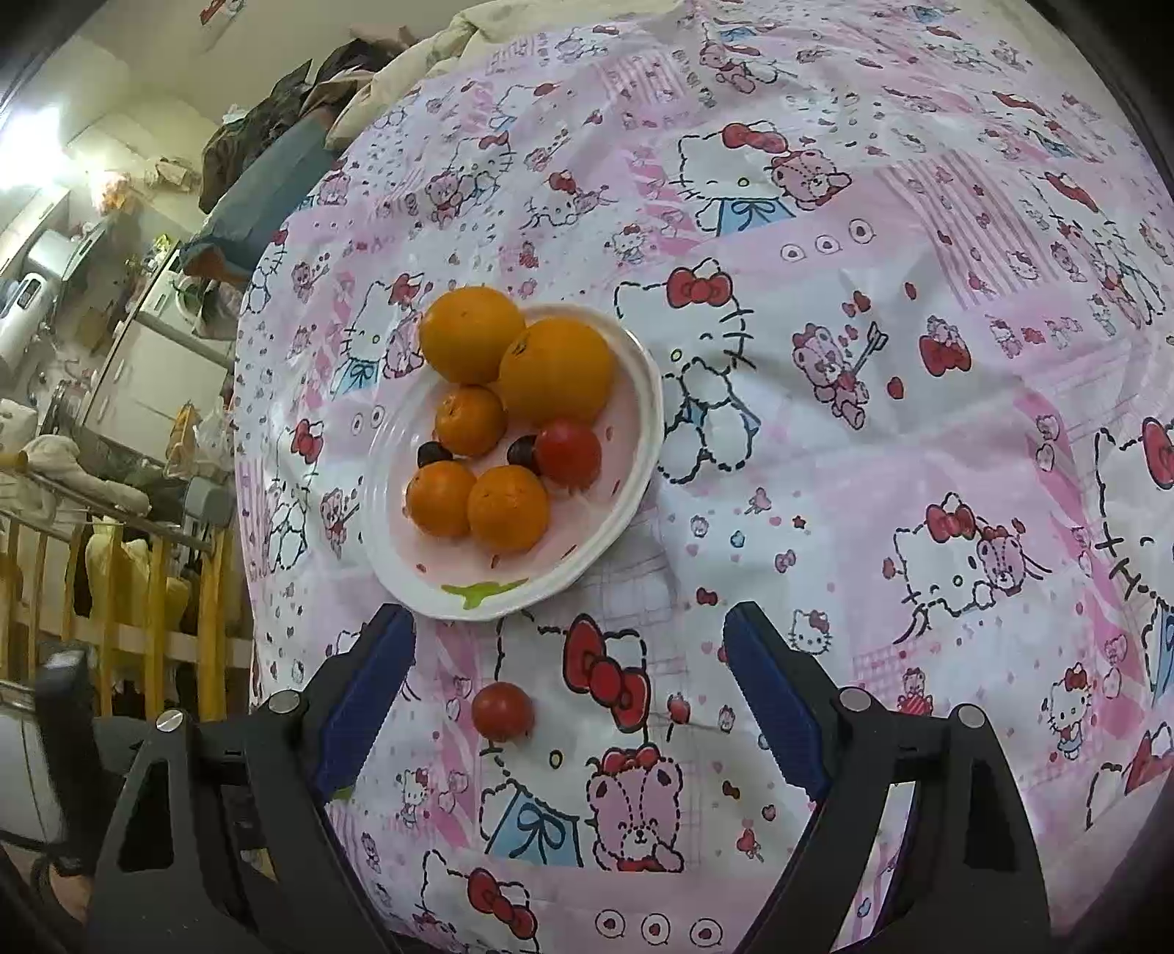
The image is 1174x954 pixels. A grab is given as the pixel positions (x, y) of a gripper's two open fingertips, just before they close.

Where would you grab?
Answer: [[510, 663], [512, 754]]

